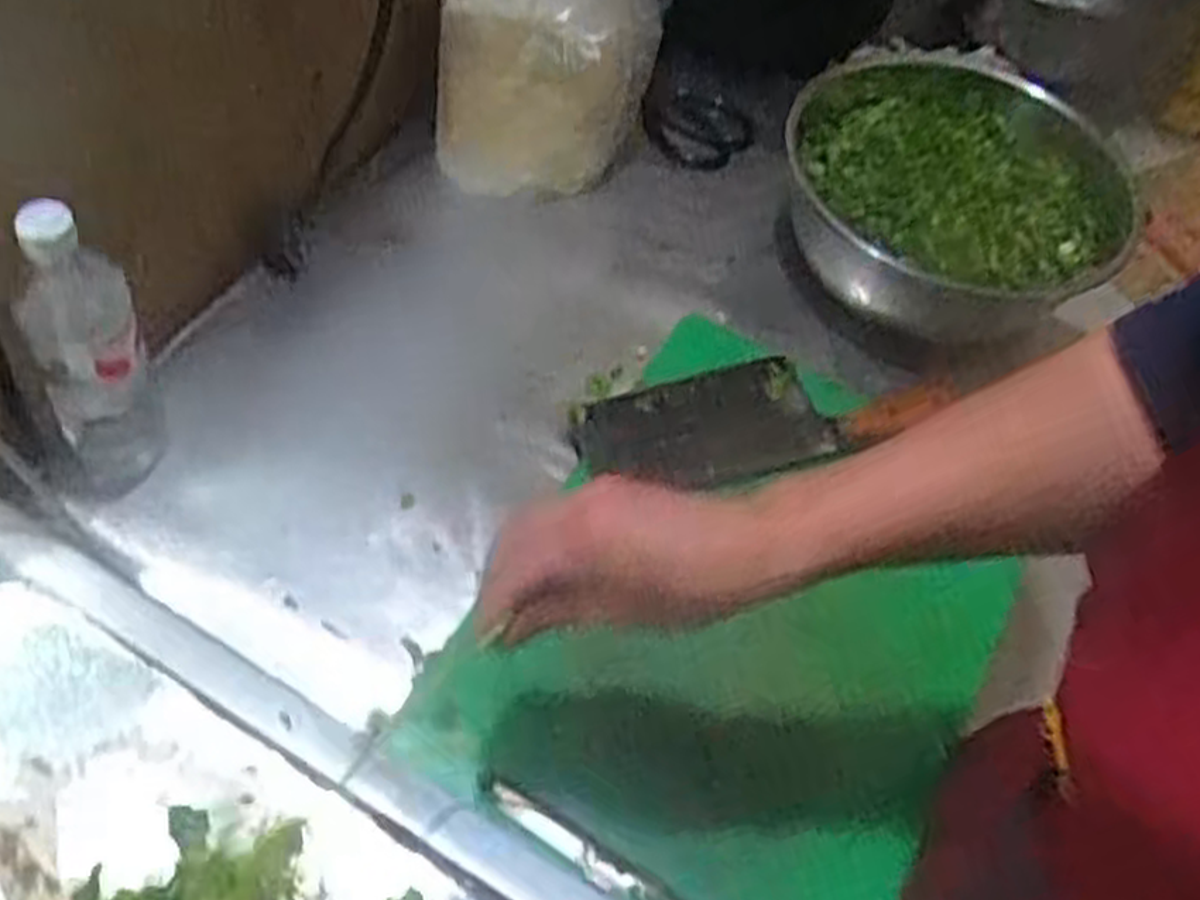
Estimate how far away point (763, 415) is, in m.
0.86
